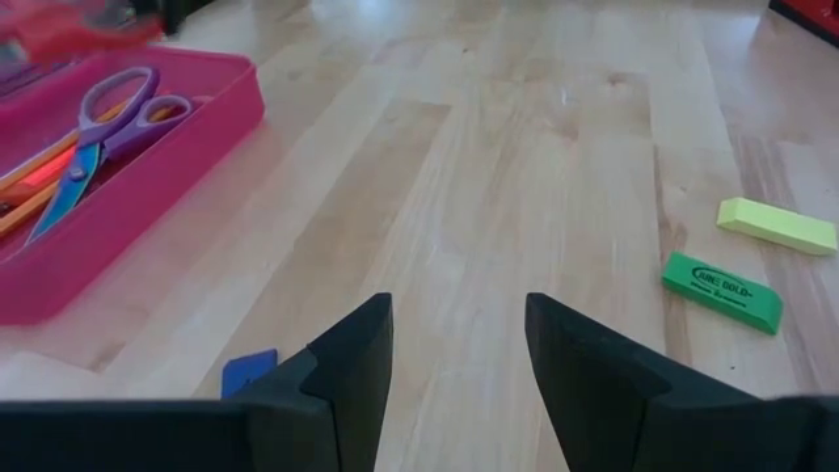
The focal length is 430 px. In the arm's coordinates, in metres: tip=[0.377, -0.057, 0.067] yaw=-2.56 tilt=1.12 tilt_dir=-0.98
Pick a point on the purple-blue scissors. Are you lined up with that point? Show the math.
Purple-blue scissors: at (96, 125)
Where the gripper would land, going straight down: (453, 424)
Offset right in the picture ≈ -0.237 m
Offset up in the picture ≈ 0.197 m
Picture right, in the arm's axes = (cos(yaw), sin(yaw)) = (cos(-2.56), sin(-2.56)) = (-0.836, -0.549)
Picture up, in the arm's axes = (-sin(yaw), cos(yaw)) = (0.549, -0.836)
Move = offset right × picture right + offset up × picture up = -0.237 × (-0.836, -0.549) + 0.197 × (0.549, -0.836) = (0.306, -0.035) m
Target = tip + move = (0.377, -0.057) + (0.306, -0.035) = (0.683, -0.092) m
Distance to move = √(0.306² + (-0.035)²) = 0.308 m
Lined up (within 0.02 m)? 0.308 ≥ 0.02, so no
